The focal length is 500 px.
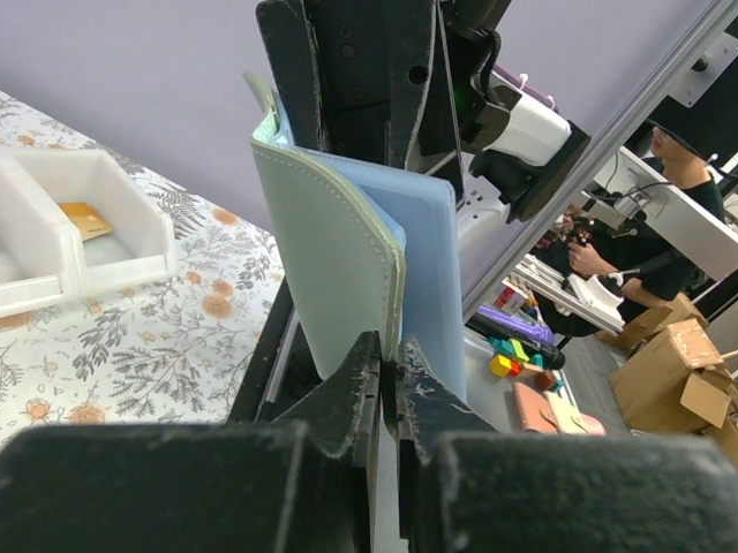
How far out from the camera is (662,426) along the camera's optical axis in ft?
9.567

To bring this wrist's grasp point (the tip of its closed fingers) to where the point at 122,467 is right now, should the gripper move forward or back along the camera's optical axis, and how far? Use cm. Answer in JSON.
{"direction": "back", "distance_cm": 11.6}

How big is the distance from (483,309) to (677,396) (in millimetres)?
2488

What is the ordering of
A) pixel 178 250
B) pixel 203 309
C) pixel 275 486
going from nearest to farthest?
pixel 275 486 → pixel 203 309 → pixel 178 250

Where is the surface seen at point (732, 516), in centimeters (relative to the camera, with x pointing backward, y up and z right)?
(-2.9, -1.5, 2.3)

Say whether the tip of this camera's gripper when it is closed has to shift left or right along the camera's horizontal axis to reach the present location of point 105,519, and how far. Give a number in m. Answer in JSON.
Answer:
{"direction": "left", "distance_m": 0.022}

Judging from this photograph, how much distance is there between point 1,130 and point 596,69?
832mm

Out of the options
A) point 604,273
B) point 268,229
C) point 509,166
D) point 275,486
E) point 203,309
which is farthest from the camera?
point 604,273

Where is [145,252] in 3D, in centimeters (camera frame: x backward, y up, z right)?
(-60.7, 2.8, -26.7)

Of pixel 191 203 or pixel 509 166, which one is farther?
pixel 191 203

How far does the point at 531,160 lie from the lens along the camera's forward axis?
1.648 feet

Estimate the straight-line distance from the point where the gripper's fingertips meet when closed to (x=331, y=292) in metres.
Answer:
0.025

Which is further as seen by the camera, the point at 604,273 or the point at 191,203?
the point at 604,273

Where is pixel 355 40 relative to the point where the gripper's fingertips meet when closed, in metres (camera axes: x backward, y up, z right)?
(-0.058, 0.119, -0.011)

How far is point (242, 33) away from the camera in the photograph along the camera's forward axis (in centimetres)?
71.9

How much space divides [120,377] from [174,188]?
1.276 feet

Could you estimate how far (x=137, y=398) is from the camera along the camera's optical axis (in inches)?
19.18

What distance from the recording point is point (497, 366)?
2.854ft

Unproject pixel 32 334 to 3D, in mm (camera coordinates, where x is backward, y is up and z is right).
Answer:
(-482, -55, -318)

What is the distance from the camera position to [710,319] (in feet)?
13.917

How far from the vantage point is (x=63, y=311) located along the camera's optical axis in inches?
20.46

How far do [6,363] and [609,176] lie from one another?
3.361 ft

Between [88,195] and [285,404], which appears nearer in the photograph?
[285,404]

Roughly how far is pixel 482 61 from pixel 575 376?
3143 mm

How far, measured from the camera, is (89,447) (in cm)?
3.4

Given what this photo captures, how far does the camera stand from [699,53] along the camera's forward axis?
674 mm

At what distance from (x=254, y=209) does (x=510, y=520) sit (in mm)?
862
